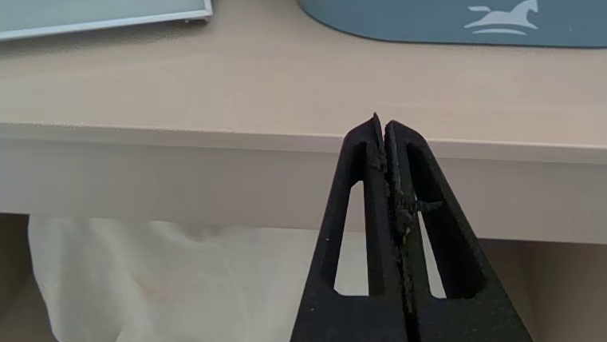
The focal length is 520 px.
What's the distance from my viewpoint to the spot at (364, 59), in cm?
around 39.5 centimetres
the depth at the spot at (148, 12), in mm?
around 420 millimetres
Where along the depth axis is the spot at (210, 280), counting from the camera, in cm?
around 61.2 centimetres
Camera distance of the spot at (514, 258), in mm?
around 837 millimetres
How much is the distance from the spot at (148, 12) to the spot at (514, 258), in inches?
around 27.0 inches
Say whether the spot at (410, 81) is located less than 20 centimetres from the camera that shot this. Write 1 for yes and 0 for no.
0
